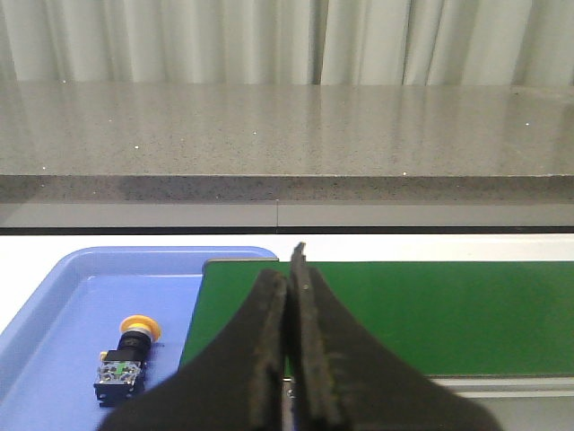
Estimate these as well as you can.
**which way to nudge the arm for the blue tray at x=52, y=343, left or right
(A) left
(B) right**
(A)

**Compute the distance along the gripper's forward axis from the finger tips to the blue tray.
(A) 10 inches
(B) 15 inches
(C) 21 inches**
(A)

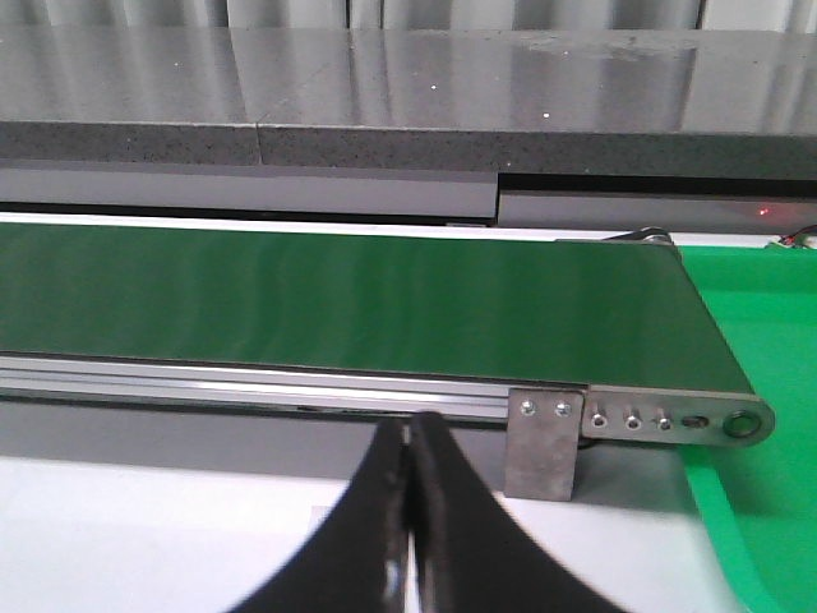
**which way to nudge the arm for the green tray at x=756, y=492, left or right
(A) left
(B) right**
(B)

**Compute the distance along the gripper's forward axis from the finger tips to the green tray at x=756, y=492.
(A) 6 inches
(B) 3 inches**
(A)

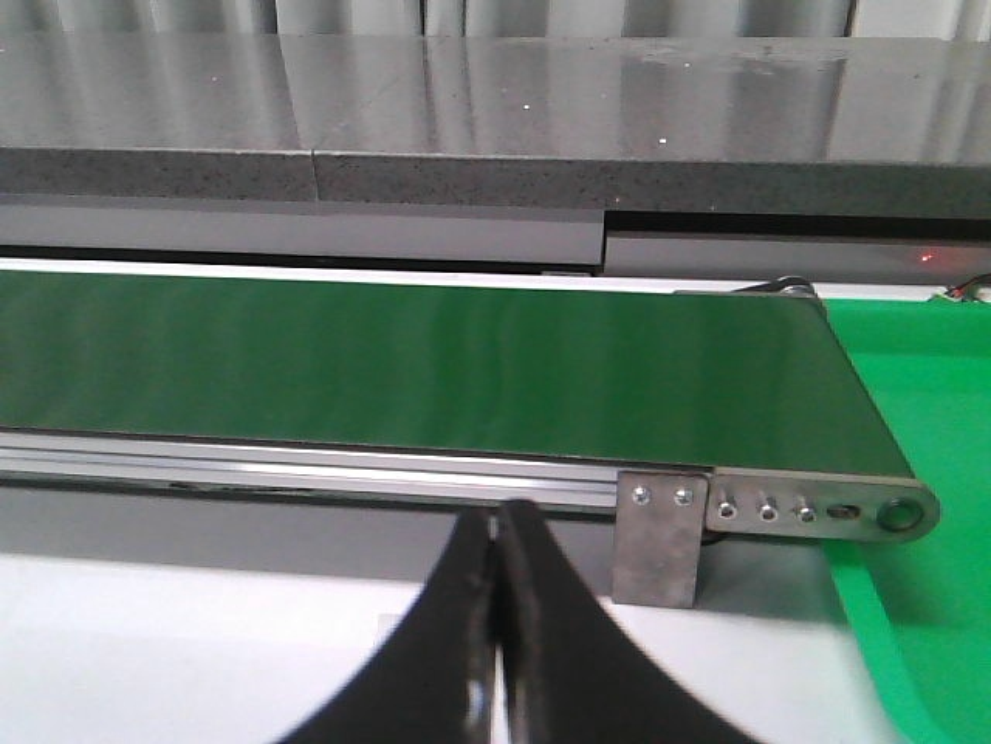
**which way to nudge the arm for the green tray at x=917, y=597, left or right
(A) right
(B) left**
(A)

**Compute the distance along the gripper's forward axis from the finger tips to the green tray at x=917, y=597.
(A) 4 inches
(B) 6 inches**
(B)

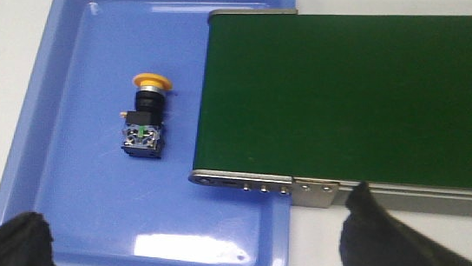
**which way to nudge the arm for the blue tray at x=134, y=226, left or right
(A) right
(B) left**
(B)

**Compute the distance along the gripper's forward axis from the finger tips to the blue tray.
(A) 14 inches
(B) 9 inches
(C) 20 inches**
(B)

